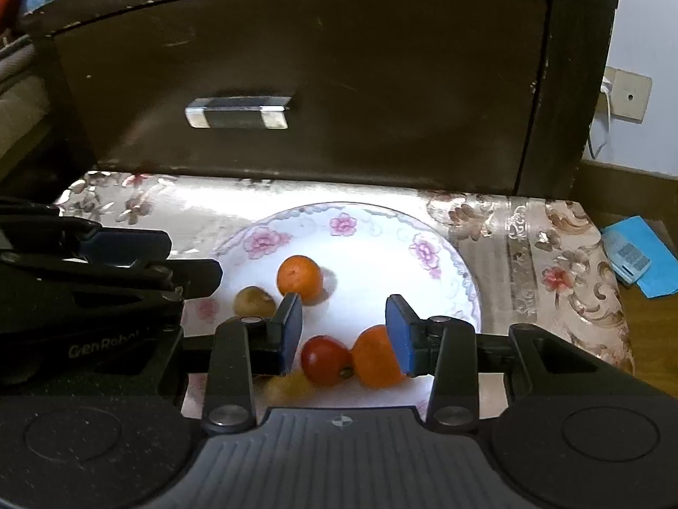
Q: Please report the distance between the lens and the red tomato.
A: 0.192 metres
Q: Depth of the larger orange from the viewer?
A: 0.188 metres
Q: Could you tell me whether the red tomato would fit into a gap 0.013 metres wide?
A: no
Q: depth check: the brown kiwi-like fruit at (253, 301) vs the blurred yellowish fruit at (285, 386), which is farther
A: the brown kiwi-like fruit
